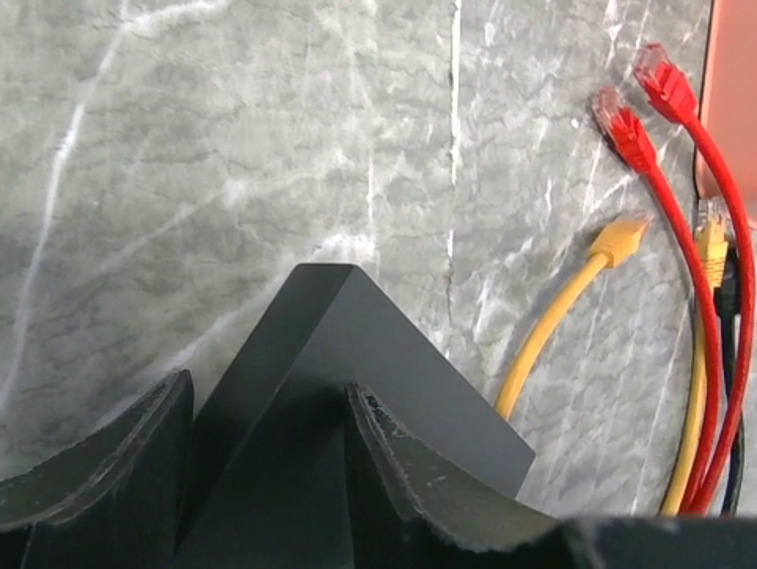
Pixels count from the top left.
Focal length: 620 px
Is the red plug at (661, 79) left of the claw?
no
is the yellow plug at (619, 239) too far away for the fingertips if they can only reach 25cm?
no
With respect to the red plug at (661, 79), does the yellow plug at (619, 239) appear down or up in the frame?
down
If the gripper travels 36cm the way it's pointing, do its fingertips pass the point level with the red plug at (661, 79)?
yes
